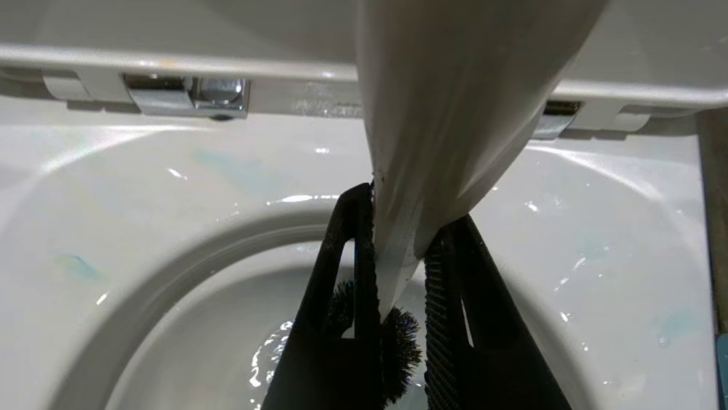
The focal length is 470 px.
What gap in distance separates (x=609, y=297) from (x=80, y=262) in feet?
0.880

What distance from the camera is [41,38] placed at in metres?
0.205

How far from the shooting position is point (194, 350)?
30.5 cm

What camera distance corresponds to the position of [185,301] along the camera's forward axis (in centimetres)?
28.2

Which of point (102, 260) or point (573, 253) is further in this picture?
point (573, 253)

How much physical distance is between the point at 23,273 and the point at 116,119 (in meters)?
0.090

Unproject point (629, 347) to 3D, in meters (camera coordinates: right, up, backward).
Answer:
(0.133, -0.072, -0.235)

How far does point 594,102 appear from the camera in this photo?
0.780 ft

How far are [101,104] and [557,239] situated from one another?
254 millimetres

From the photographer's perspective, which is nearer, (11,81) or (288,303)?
(11,81)

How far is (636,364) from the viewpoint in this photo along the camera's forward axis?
9.17 inches

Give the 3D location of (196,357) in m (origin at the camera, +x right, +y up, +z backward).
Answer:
(-0.113, -0.102, -0.307)

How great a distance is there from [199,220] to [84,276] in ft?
0.201

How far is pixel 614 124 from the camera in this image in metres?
0.254

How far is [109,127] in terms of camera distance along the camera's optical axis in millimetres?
246

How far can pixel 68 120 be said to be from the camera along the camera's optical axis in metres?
0.245

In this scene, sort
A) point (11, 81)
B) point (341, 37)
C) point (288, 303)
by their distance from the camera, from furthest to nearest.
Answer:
point (288, 303)
point (11, 81)
point (341, 37)

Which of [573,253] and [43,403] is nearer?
[43,403]

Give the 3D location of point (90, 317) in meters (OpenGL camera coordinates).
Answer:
(-0.133, -0.054, -0.219)

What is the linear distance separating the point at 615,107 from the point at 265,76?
0.175 m

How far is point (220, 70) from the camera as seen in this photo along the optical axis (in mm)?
218

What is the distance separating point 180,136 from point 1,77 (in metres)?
0.103

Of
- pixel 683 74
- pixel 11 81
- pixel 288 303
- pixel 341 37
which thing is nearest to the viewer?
pixel 341 37
